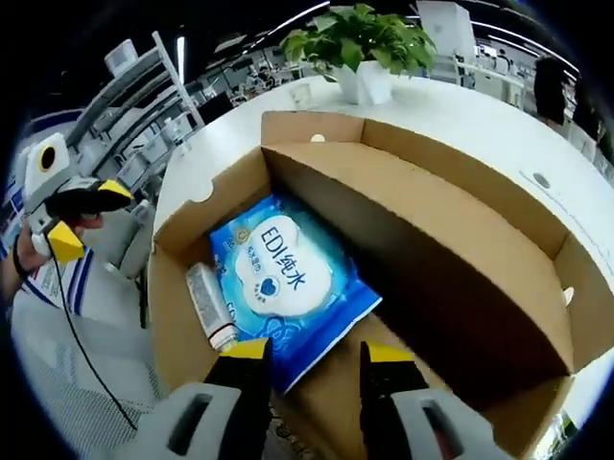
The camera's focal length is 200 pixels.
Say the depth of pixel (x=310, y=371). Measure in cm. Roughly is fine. 13 cm.
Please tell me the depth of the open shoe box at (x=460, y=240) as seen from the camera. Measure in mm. 79 mm.
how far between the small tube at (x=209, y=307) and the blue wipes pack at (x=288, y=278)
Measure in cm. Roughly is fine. 8 cm.
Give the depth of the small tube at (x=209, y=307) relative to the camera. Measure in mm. 158 mm.
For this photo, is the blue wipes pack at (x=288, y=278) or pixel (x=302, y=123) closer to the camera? The blue wipes pack at (x=288, y=278).
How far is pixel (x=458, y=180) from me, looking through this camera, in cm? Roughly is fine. 17 cm.
